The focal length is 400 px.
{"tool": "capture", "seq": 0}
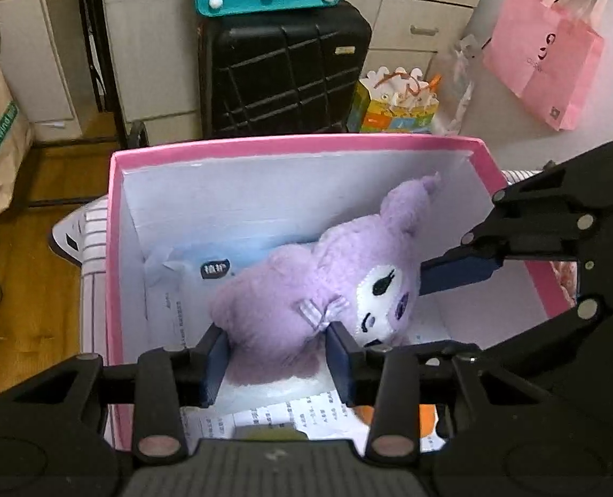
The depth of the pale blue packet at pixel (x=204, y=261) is 23.7 cm.
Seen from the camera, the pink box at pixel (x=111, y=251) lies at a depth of 14.0 cm.
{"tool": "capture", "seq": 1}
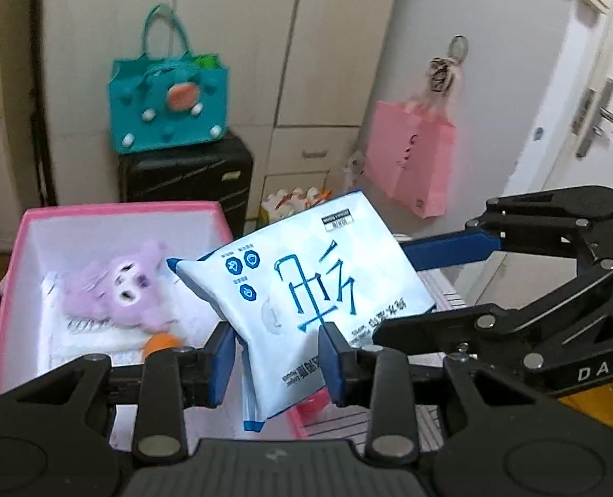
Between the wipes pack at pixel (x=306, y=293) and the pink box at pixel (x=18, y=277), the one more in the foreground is the wipes pack.
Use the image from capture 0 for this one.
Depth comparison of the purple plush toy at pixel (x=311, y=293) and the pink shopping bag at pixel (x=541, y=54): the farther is the pink shopping bag.
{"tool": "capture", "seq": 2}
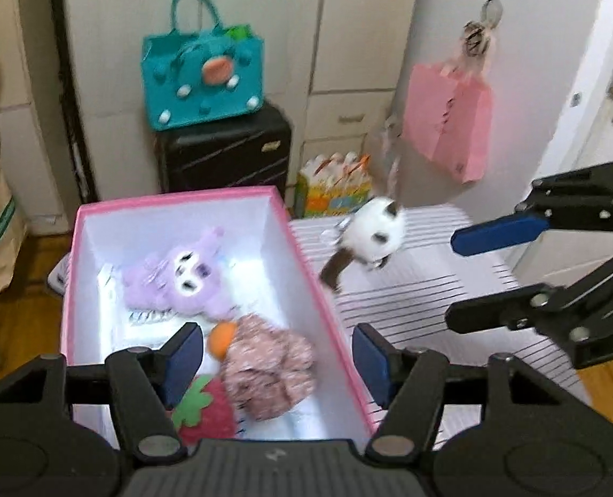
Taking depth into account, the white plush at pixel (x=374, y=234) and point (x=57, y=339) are 105.2 cm apart.
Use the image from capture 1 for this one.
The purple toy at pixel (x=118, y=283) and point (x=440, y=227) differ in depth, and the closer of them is the purple toy at pixel (x=118, y=283).
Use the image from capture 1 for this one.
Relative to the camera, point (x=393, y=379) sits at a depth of 9.2 cm.
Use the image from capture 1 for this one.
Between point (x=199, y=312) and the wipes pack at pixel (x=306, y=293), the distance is 28.1 cm.
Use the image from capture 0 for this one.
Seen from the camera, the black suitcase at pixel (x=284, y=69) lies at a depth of 76.3 cm.
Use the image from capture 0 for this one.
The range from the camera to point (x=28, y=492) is 3.8 cm.
